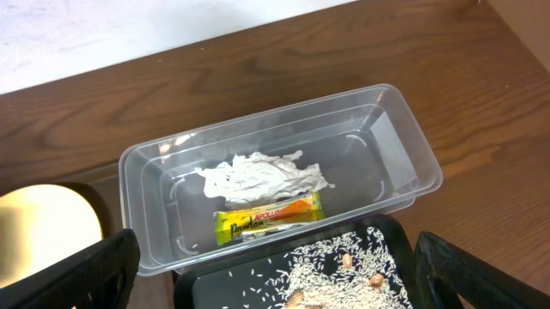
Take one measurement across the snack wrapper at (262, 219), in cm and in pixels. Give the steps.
Real size ≈ 13.3 cm
Edges: (215, 229), (320, 207)
Size in pixels = √((320 - 215)² + (229 - 207)²) = 107 px
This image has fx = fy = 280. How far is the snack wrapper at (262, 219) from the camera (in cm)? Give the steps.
Distance from the camera = focal length · real size / size in pixels = 280 · 13.3 / 107 = 34.8 cm
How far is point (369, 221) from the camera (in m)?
0.366
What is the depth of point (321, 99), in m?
0.326
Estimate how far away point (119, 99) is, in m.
0.438
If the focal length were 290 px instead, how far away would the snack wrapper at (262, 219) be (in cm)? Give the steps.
Distance from the camera = focal length · real size / size in pixels = 290 · 13.3 / 107 = 36.0 cm
